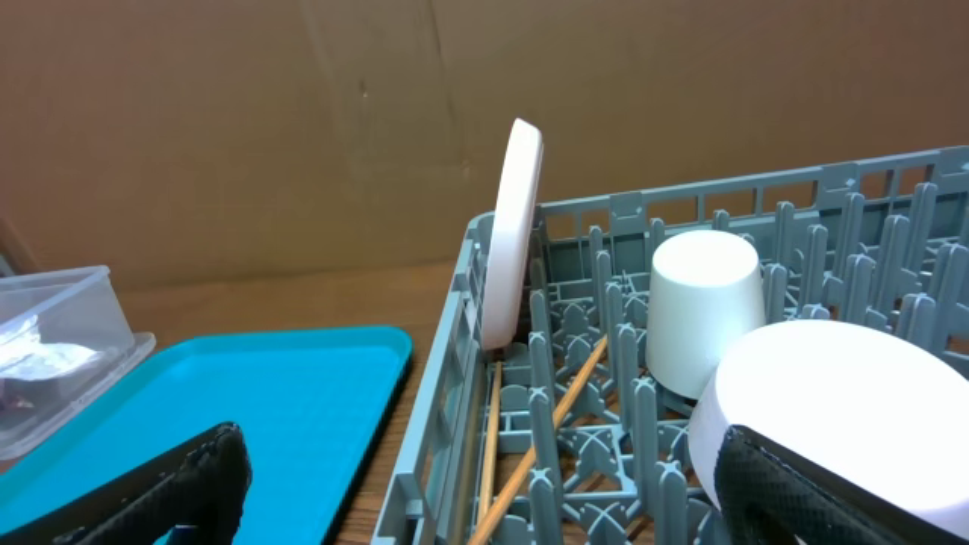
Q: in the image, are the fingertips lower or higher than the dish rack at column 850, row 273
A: lower
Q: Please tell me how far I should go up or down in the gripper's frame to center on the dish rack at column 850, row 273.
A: down: 6.4 centimetres
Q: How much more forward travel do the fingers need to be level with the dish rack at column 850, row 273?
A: 22.2 centimetres
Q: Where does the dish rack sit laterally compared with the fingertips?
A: right: 24.3 centimetres
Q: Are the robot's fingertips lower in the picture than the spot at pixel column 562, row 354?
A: yes
